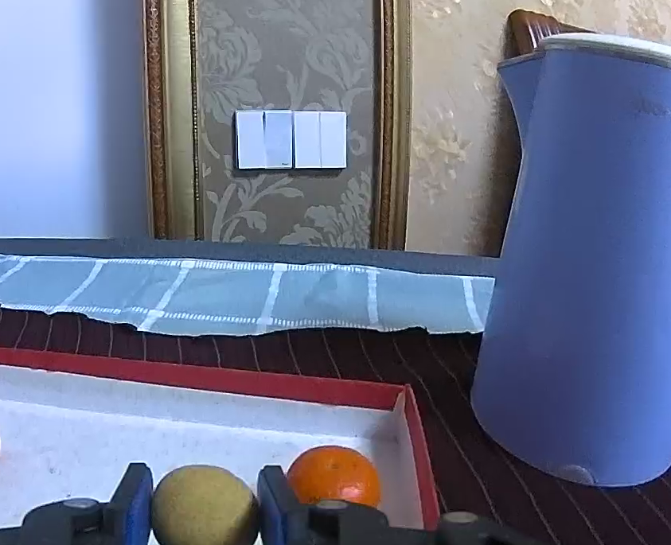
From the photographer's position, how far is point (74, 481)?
0.857 feet

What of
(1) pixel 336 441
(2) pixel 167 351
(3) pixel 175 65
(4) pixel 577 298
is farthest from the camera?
(3) pixel 175 65

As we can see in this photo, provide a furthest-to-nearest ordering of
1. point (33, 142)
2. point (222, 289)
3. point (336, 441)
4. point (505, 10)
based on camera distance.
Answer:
point (505, 10)
point (33, 142)
point (222, 289)
point (336, 441)

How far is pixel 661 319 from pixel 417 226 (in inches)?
31.70

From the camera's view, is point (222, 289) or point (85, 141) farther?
point (85, 141)

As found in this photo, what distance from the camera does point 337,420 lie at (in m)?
0.322

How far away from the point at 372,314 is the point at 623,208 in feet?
0.889

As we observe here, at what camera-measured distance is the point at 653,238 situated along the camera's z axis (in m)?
0.269

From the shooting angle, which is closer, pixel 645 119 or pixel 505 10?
pixel 645 119

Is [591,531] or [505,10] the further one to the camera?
[505,10]

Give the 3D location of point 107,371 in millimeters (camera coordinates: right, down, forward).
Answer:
(-130, 57, 321)

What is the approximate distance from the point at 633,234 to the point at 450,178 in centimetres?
81.1

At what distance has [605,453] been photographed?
29.4 cm

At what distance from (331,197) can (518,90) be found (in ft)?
2.127

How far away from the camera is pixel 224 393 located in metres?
0.321

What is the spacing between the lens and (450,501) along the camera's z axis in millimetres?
281

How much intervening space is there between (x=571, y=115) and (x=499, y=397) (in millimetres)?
163

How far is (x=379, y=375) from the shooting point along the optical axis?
400mm

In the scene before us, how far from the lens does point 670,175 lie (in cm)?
25.9

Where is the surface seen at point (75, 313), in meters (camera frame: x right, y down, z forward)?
(-0.204, 0.031, 0.437)

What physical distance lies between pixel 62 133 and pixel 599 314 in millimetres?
866

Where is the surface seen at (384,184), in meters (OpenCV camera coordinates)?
(0.082, -0.144, 0.975)

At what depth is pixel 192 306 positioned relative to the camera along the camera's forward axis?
498 mm
